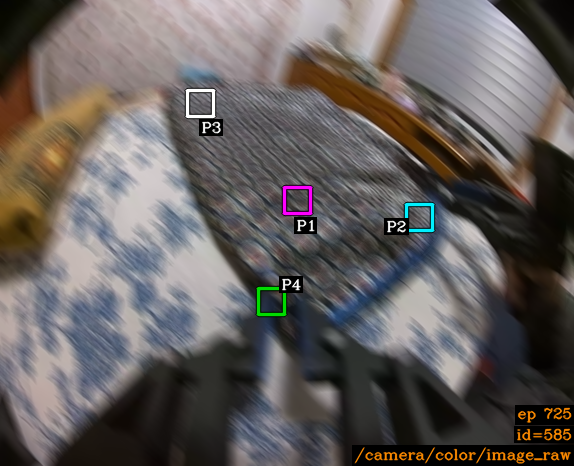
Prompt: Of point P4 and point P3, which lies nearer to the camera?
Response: Point P4

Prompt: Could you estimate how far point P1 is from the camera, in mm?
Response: Roughly 176 millimeters

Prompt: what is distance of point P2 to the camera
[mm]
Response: Roughly 210 millimeters

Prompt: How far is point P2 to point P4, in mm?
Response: Roughly 195 millimeters

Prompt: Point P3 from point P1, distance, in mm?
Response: Roughly 210 millimeters

